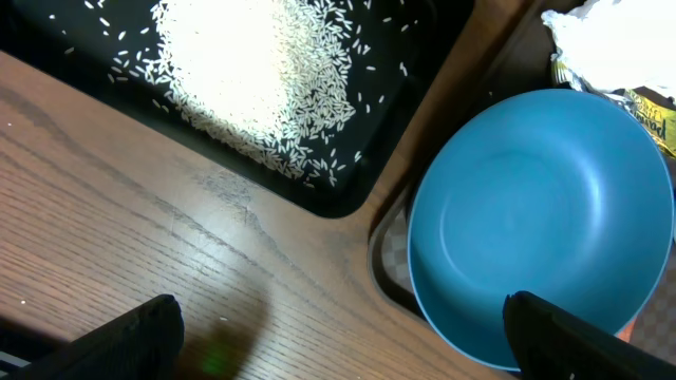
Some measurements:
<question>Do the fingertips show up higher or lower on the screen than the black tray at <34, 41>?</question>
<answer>Lower.</answer>
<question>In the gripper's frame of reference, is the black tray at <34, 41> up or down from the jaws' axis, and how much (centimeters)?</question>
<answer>6 cm up.</answer>
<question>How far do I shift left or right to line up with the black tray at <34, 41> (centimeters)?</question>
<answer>20 cm to the left.</answer>
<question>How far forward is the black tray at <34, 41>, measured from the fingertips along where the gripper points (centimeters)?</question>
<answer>17 cm.</answer>
